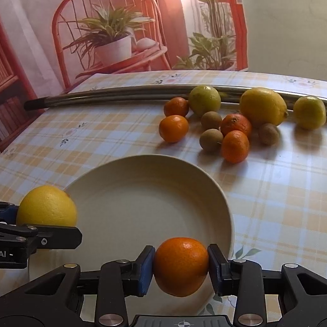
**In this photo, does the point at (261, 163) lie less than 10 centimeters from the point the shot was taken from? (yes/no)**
no

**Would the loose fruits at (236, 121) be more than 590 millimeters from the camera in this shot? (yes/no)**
no

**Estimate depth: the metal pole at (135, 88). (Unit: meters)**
0.426 meters

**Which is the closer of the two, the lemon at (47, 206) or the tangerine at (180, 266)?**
the tangerine

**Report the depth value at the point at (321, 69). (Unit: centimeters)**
108.5 centimeters

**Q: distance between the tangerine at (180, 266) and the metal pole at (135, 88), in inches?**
14.7 inches

